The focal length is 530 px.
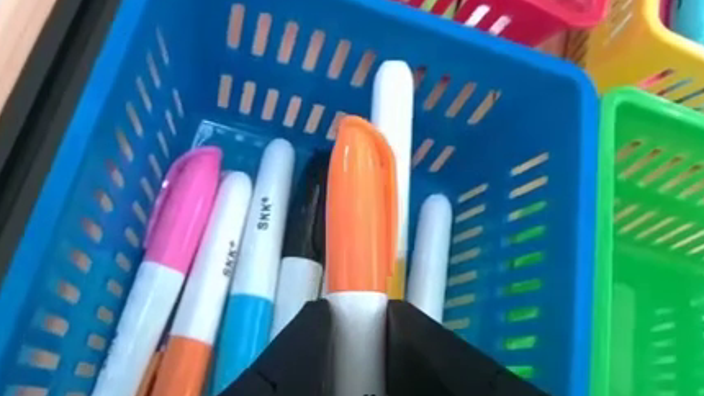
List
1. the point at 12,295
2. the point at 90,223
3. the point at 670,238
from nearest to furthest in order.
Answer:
1. the point at 12,295
2. the point at 90,223
3. the point at 670,238

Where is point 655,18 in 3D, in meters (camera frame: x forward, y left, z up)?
(0.155, -0.083, 0.049)

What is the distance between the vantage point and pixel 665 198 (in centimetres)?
17.2

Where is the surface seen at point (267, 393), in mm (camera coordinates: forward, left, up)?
(65, 11, -25)

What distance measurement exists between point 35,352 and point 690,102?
192 millimetres

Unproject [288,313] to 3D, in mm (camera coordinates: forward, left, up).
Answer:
(139, 17, -31)

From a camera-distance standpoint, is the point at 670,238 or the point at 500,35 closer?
the point at 500,35

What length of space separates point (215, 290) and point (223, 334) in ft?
0.039

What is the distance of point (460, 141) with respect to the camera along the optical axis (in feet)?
0.521

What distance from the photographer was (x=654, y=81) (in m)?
0.170

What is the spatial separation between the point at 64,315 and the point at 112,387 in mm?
27

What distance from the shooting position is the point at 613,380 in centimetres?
17.6

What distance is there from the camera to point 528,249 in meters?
0.135

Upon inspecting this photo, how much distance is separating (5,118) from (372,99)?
0.313 feet

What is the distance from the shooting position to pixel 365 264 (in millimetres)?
102

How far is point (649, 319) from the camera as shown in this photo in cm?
18.7

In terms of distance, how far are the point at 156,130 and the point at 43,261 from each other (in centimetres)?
5.4

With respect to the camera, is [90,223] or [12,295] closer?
[12,295]

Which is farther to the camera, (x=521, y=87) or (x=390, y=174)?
(x=521, y=87)

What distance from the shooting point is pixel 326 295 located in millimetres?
102

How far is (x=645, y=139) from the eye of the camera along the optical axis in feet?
0.498

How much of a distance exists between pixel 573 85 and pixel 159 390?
0.419 ft

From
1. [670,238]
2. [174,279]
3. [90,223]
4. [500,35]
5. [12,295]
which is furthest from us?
[670,238]
